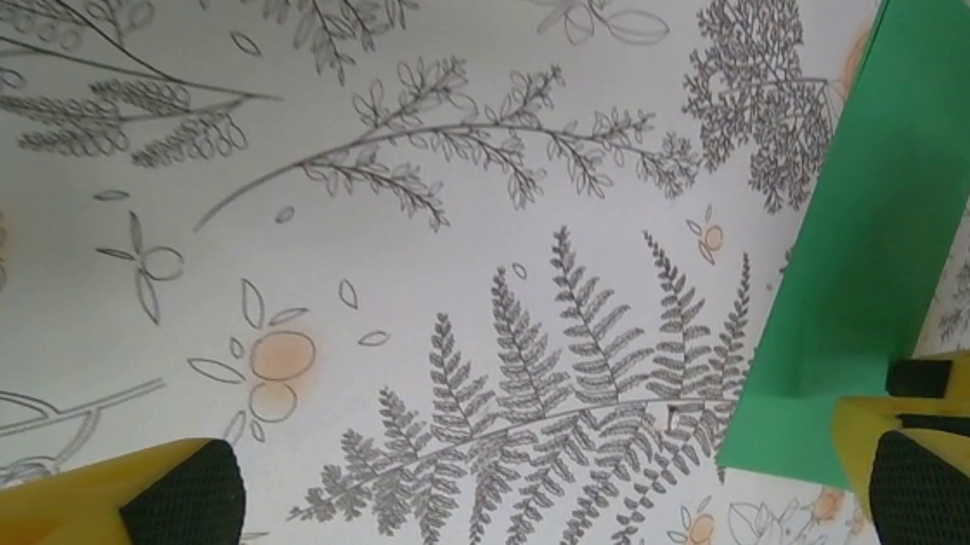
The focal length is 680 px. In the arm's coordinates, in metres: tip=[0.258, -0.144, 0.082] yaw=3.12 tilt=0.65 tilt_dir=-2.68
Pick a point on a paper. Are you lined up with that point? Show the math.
Paper: at (891, 234)
Going straight down, the gripper lands at: (378, 331)
Gap right in the picture ≈ 0.201 m
Gap up in the picture ≈ -0.003 m
Picture right, in the arm's axes = (cos(yaw), sin(yaw)) = (cos(3.12), sin(3.12)) = (-1.000, 0.022)
Picture up, in the arm's axes = (-sin(yaw), cos(yaw)) = (-0.022, -1.000)
Move = gap right × picture right + gap up × picture up = 0.201 × (-1.000, 0.022) + (-0.003) × (-0.022, -1.000) = (-0.201, 0.007) m
New position = tip + move = (0.258, -0.144) + (-0.201, 0.007) = (0.057, -0.137) m
Length of the move = √((-0.201)² + 0.007²) = 0.201 m
Lined up (within 0.02 m)? 0.201 ≥ 0.02, so no
